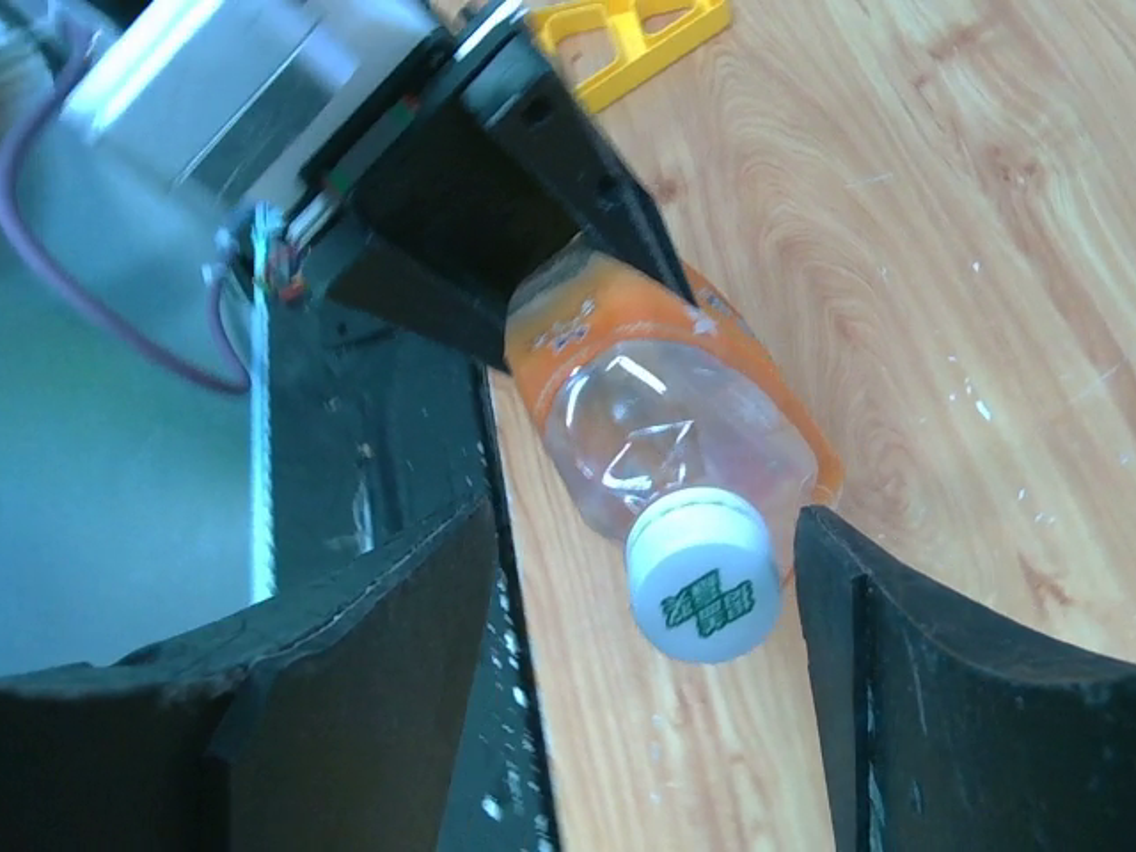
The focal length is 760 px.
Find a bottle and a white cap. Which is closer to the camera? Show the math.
Bottle: pixel (693, 457), depth ≈ 17.1 cm
White cap: pixel (703, 575), depth ≈ 14.3 cm
Depths: 14.3 < 17.1
Answer: white cap
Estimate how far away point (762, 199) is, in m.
0.385
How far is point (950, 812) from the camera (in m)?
0.064
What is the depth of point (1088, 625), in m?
0.271
